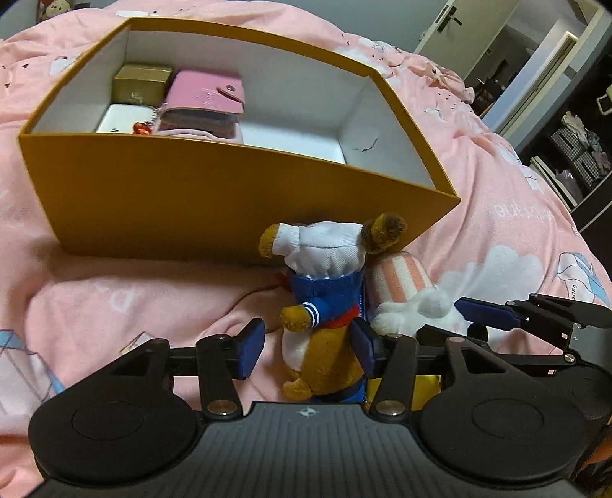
What is the distance between the camera and the spot at pixel (373,134)?
[A] 17.9 in
[B] 5.4 in
[C] 8.1 in
[D] 12.1 in
D
What is the distance between the camera and the spot at pixel (426,146)?
[A] 4.5 in
[B] 1.1 in
[C] 9.2 in
[D] 2.3 in
C
What is the distance between the camera and the spot at pixel (530,226)?
[A] 37.2 in
[B] 15.3 in
[C] 23.8 in
[D] 9.8 in
D
What is the distance between the camera and the spot at pixel (285,56)?
[A] 10.5 in
[B] 7.1 in
A
